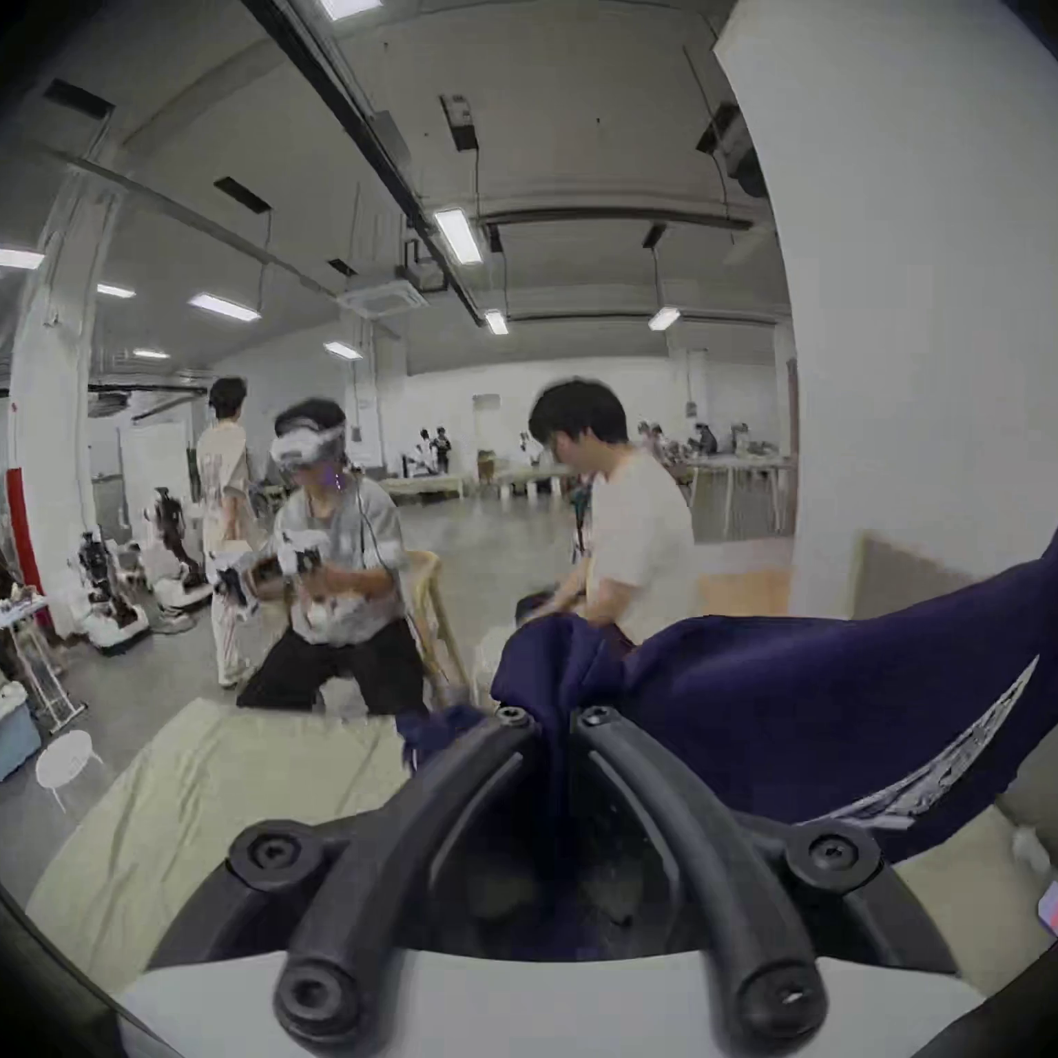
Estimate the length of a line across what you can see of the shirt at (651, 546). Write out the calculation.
Physical size ≈ 26.7 cm
Opposite edges: (591, 546), (693, 546)
Apparent size = 693 - 591 = 102 px
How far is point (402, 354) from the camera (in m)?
7.729
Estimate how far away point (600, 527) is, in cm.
97.2
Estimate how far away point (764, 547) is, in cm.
335.6
